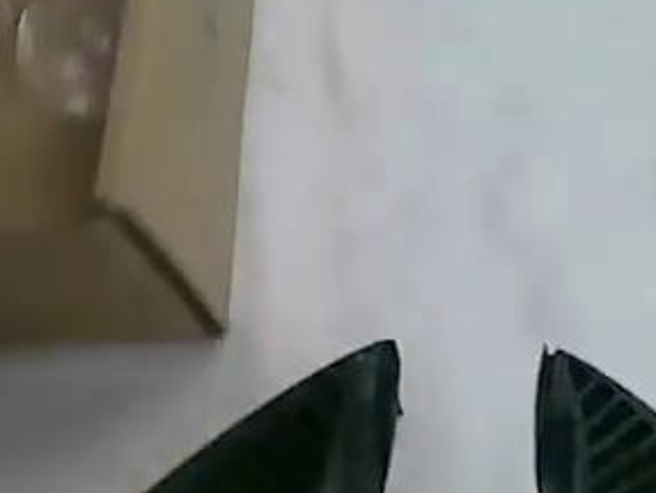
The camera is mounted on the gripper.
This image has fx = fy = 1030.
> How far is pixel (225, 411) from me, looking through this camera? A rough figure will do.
About 0.19m.
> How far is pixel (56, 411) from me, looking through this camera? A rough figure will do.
About 0.19m.
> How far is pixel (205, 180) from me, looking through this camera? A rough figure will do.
About 0.18m.
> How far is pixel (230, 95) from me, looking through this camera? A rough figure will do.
About 0.20m.
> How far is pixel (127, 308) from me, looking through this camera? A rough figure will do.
About 0.18m.
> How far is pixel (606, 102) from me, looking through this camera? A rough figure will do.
About 0.20m.
